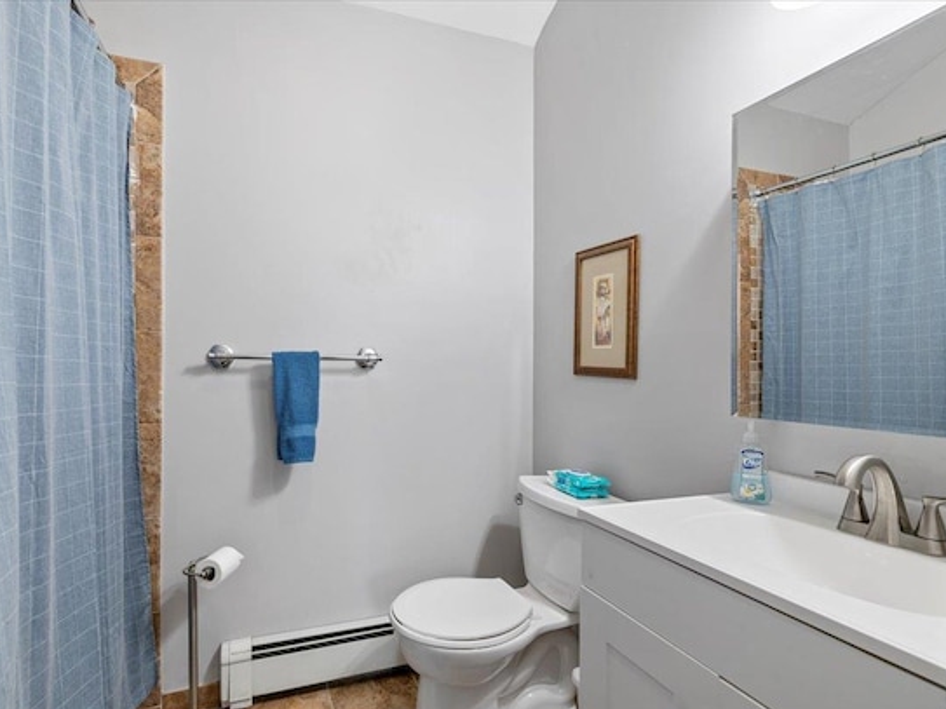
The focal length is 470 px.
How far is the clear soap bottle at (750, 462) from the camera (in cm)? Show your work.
Endpoints: (751, 420), (750, 504)
True size ≈ 19.3 cm
Apparent size = √((751 - 750)² + (504 - 420)²) = 84 px
Depth = focal length × true size / apparent size = 470 × 19.3 / 84 = 108.0 cm
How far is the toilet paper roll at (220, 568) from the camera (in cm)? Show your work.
Endpoints: (200, 580), (242, 553)
True size ≈ 15.4 cm
Apparent size = √((242 - 200)² + (580 - 553)²) = 50 px
Depth = focal length × true size / apparent size = 470 × 15.4 / 50 = 144.8 cm
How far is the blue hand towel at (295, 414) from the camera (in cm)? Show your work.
Endpoints: (295, 351), (295, 463)
True size ≈ 38.3 cm
Apparent size = 463 - 351 = 112 px
Depth = focal length × true size / apparent size = 470 × 38.3 / 112 = 160.7 cm
